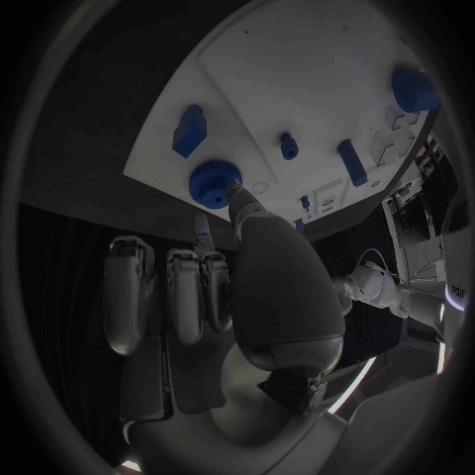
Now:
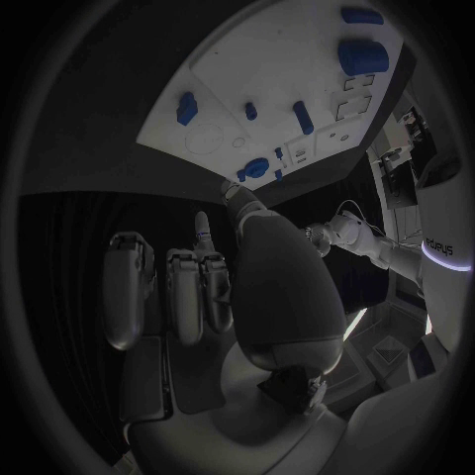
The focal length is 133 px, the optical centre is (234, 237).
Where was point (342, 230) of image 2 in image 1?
[366, 285]
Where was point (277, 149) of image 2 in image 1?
[303, 198]
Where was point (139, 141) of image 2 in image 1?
[127, 172]
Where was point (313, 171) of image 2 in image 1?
[333, 219]
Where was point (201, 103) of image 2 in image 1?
[213, 124]
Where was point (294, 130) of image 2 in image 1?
[328, 175]
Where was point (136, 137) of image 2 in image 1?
[123, 166]
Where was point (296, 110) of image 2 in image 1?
[342, 152]
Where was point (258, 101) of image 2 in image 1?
[300, 133]
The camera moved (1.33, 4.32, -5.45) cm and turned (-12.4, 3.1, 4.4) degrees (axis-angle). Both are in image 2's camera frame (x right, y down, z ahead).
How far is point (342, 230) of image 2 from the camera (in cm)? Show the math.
Match in image 1: (366, 285)
Lens distortion: too large to triangulate
Estimated depth ≈ 33.9 cm
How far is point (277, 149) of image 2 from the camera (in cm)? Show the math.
Match in image 1: (303, 198)
Lens distortion: too large to triangulate
Estimated depth ≈ 25.6 cm
